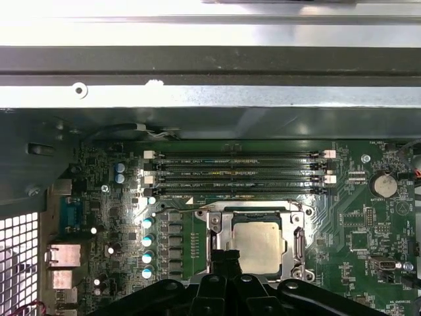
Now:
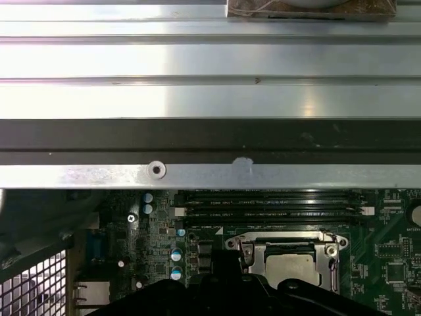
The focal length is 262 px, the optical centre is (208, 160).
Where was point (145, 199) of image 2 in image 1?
[117, 169]
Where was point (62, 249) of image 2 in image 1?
[34, 211]
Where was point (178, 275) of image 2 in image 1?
[149, 242]
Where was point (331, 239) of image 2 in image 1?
[297, 208]
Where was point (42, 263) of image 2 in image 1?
[11, 220]
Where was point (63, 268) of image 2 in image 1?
[35, 230]
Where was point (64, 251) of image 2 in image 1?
[35, 213]
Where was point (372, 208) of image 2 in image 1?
[334, 176]
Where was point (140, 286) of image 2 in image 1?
[112, 251]
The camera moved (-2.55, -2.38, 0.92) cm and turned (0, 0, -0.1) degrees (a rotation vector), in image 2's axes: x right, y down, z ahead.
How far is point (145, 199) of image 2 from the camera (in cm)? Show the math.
Match in image 1: (117, 169)
Lens distortion: small
With the camera's turn undone = (117, 169) rotated by (0, 0, 0.1) degrees = (117, 169)
Disparity in y = 169 - 199 = -30 px
Pixels from centre = 169 - 160 = 9 px
Depth = (focal length × move down - pixels from centre × move ahead) / disparity = (262 × (-2.38) - 9 × 0.92) / (-30) = (-623.56 - 8.28) / (-30) = -631.84 / (-30) = 21.1 cm
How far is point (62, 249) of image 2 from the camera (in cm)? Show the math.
Match in image 1: (34, 211)
Lens distortion: small
With the camera's turn undone = (34, 211) rotated by (0, 0, 0.1) degrees = (34, 211)
Disparity in y = 211 - 249 = -38 px
Pixels from centre = 211 - 160 = 51 px
Depth = (focal length × move down - pixels from centre × move ahead) / disparity = (262 × (-2.38) - 51 × 0.92) / (-38) = (-623.56 - 46.92) / (-38) = -670.48 / (-38) = 17.6 cm
